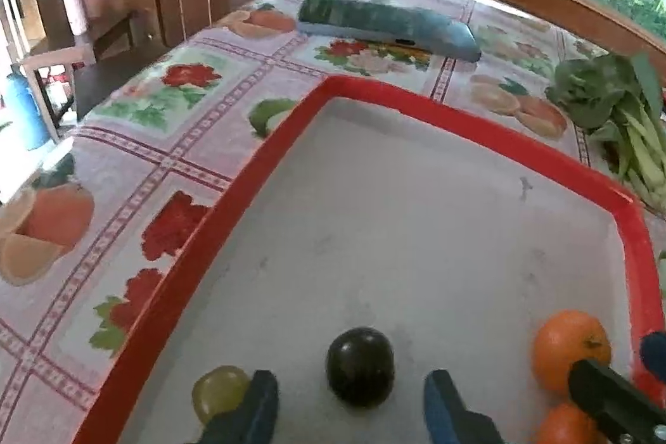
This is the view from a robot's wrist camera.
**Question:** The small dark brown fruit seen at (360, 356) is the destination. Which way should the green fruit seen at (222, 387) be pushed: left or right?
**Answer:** right

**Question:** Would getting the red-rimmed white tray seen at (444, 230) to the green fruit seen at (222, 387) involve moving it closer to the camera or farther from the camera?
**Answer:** closer

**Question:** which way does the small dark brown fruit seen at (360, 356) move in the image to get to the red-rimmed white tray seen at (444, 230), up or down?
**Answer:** up

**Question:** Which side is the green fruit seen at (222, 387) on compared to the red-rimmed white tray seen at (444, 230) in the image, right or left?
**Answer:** left

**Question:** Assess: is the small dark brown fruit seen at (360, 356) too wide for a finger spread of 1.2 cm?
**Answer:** yes

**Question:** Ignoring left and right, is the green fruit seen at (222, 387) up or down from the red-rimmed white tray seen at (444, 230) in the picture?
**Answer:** down

